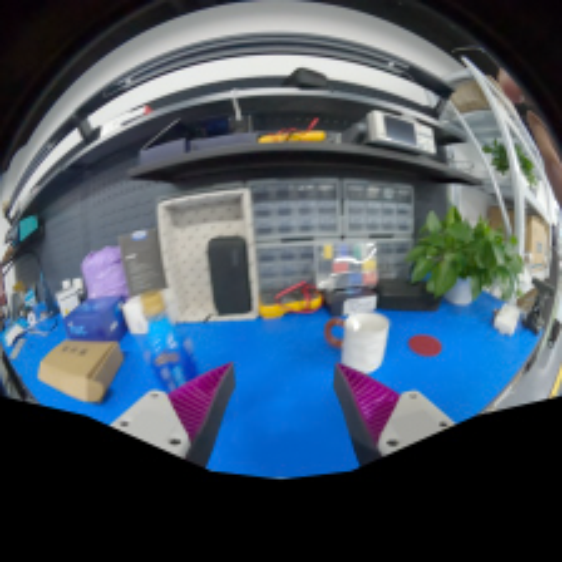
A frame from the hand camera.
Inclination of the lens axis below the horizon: 19 degrees
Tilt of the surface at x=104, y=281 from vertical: 9 degrees
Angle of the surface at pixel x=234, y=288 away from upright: 0 degrees
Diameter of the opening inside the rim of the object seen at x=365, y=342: 7.5 cm
